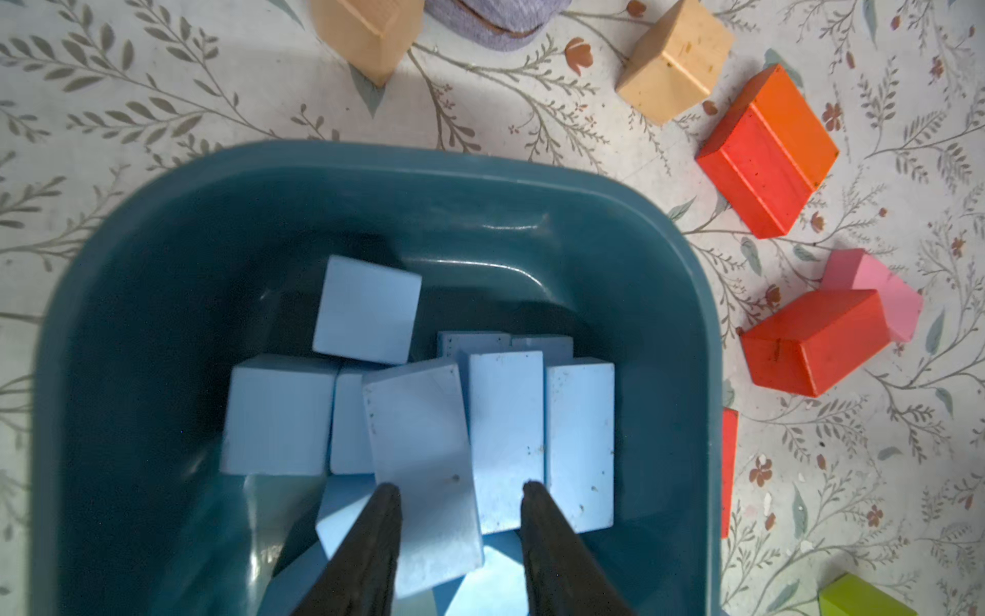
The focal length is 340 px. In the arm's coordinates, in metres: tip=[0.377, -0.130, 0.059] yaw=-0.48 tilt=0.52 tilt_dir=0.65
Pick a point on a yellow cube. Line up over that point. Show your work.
Yellow cube: at (675, 65)
Going straight down, the gripper lands at: (464, 488)
Offset right in the image ≈ 0.092 m
Offset up in the image ≈ 0.140 m
Image right, in the arm's axes = (cos(yaw), sin(yaw)) = (cos(-0.48), sin(-0.48)) = (0.887, -0.462)
Image up, in the arm's axes = (-sin(yaw), cos(yaw)) = (0.462, 0.887)
Move = offset right × image right + offset up × image up = 0.092 × (0.887, -0.462) + 0.140 × (0.462, 0.887) = (0.146, 0.082) m
New position = tip + move = (0.377, -0.130) + (0.146, 0.082) = (0.523, -0.048) m
Length of the move = √(0.146² + 0.082²) = 0.167 m
Lined up to begin with (within 0.02 m)? 0.167 ≥ 0.02, so no
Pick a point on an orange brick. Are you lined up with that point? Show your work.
Orange brick: at (767, 155)
Going straight down, the gripper lands at: (464, 488)
Offset right in the image ≈ 0.158 m
Offset up in the image ≈ 0.117 m
Image right, in the arm's axes = (cos(yaw), sin(yaw)) = (cos(-0.48), sin(-0.48)) = (0.887, -0.462)
Image up, in the arm's axes = (-sin(yaw), cos(yaw)) = (0.462, 0.887)
Move = offset right × image right + offset up × image up = 0.158 × (0.887, -0.462) + 0.117 × (0.462, 0.887) = (0.194, 0.031) m
New position = tip + move = (0.377, -0.130) + (0.194, 0.031) = (0.571, -0.099) m
Length of the move = √(0.194² + 0.031²) = 0.196 m
Lined up (within 0.02 m)? 0.196 ≥ 0.02, so no
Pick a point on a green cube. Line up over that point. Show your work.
Green cube: at (849, 597)
Going straight down, the gripper lands at: (464, 488)
Offset right in the image ≈ 0.234 m
Offset up in the image ≈ -0.107 m
Image right, in the arm's axes = (cos(yaw), sin(yaw)) = (cos(-0.48), sin(-0.48)) = (0.887, -0.462)
Image up, in the arm's axes = (-sin(yaw), cos(yaw)) = (0.462, 0.887)
Move = offset right × image right + offset up × image up = 0.234 × (0.887, -0.462) + (-0.107) × (0.462, 0.887) = (0.158, -0.203) m
New position = tip + move = (0.377, -0.130) + (0.158, -0.203) = (0.535, -0.333) m
Length of the move = √(0.158² + (-0.203)²) = 0.257 m
Lined up to begin with (within 0.02 m)? 0.257 ≥ 0.02, so no
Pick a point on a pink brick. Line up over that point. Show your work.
Pink brick: at (853, 270)
Going straight down, the gripper lands at: (464, 488)
Offset right in the image ≈ 0.223 m
Offset up in the image ≈ 0.066 m
Image right, in the arm's axes = (cos(yaw), sin(yaw)) = (cos(-0.48), sin(-0.48)) = (0.887, -0.462)
Image up, in the arm's axes = (-sin(yaw), cos(yaw)) = (0.462, 0.887)
Move = offset right × image right + offset up × image up = 0.223 × (0.887, -0.462) + 0.066 × (0.462, 0.887) = (0.228, -0.044) m
New position = tip + move = (0.377, -0.130) + (0.228, -0.044) = (0.605, -0.174) m
Length of the move = √(0.228² + (-0.044)²) = 0.232 m
Lined up to begin with (within 0.02 m)? 0.232 ≥ 0.02, so no
